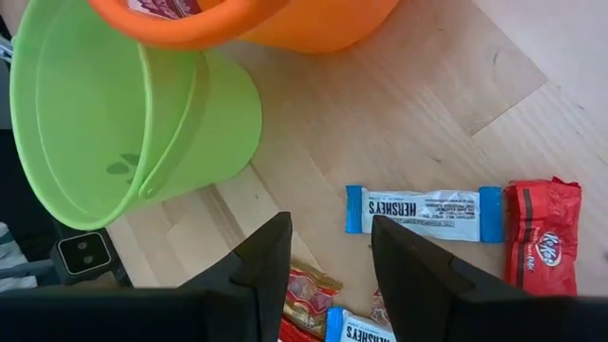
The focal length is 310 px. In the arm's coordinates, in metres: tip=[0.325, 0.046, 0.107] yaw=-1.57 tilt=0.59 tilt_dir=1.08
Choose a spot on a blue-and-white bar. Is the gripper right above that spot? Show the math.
Blue-and-white bar: pixel (423, 210)
Going straight down, the gripper lands at: (403, 189)
Gap right in the picture ≈ 0.012 m
Gap up in the picture ≈ -0.012 m
Picture right, in the arm's axes = (cos(yaw), sin(yaw)) = (cos(-1.57), sin(-1.57)) = (0.001, -1.000)
Picture up, in the arm's axes = (-sin(yaw), cos(yaw)) = (1.000, 0.001)
Move = gap right × picture right + gap up × picture up = 0.012 × (0.001, -1.000) + (-0.012) × (1.000, 0.001) = (-0.012, -0.012) m
New position = tip + move = (0.325, 0.046) + (-0.012, -0.012) = (0.313, 0.034) m
Length of the move = √((-0.012)² + (-0.012)²) = 0.017 m
Lined up (within 0.02 m)? 0.017 < 0.02, so yes
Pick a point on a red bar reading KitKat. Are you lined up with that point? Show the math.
Red bar reading KitKat: pixel (542, 236)
Going straight down, the gripper lands at: (403, 189)
Gap right in the picture ≈ 0.072 m
Gap up in the picture ≈ -0.018 m
Picture right, in the arm's axes = (cos(yaw), sin(yaw)) = (cos(-1.57), sin(-1.57)) = (0.001, -1.000)
Picture up, in the arm's axes = (-sin(yaw), cos(yaw)) = (1.000, 0.001)
Move = gap right × picture right + gap up × picture up = 0.072 × (0.001, -1.000) + (-0.018) × (1.000, 0.001) = (-0.018, -0.072) m
New position = tip + move = (0.325, 0.046) + (-0.018, -0.072) = (0.307, -0.026) m
Length of the move = √((-0.018)² + (-0.072)²) = 0.074 m
Lined up (within 0.02 m)? 0.074 ≥ 0.02, so no
